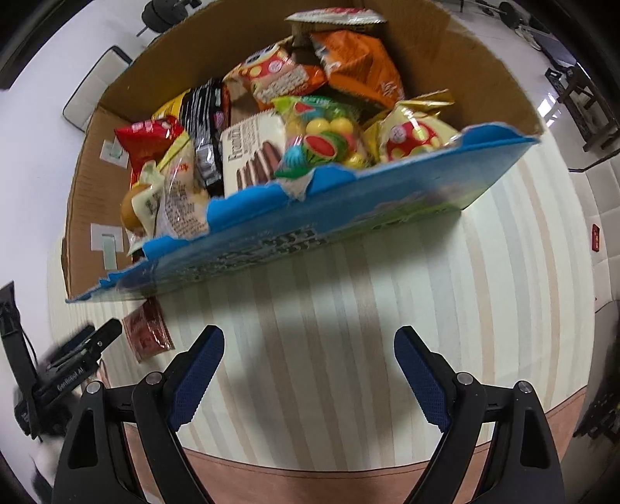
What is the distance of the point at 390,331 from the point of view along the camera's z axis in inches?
6.59

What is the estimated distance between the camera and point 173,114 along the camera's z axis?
188mm

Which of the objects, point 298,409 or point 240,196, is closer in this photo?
point 240,196

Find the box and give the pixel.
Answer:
[310,229]

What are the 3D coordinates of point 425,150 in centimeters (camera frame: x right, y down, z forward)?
(6.6, -6.4, 11.3)

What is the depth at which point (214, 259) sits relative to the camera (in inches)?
5.01

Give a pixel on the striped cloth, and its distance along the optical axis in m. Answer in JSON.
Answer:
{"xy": [349, 310], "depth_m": 0.177}

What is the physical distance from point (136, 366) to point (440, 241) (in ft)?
1.255

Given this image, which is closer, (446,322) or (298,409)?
(446,322)

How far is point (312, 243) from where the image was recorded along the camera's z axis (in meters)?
0.158

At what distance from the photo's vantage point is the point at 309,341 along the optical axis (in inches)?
7.23

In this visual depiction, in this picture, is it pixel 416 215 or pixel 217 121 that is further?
pixel 217 121

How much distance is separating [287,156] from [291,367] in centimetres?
16.0

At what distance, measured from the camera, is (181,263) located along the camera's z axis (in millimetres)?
111

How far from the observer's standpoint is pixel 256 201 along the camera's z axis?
7.0cm

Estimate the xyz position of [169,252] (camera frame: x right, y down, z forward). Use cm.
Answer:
(-5.6, -0.4, 8.5)

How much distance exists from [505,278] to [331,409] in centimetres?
18.1

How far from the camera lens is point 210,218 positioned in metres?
0.073

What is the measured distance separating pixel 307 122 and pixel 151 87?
231 mm
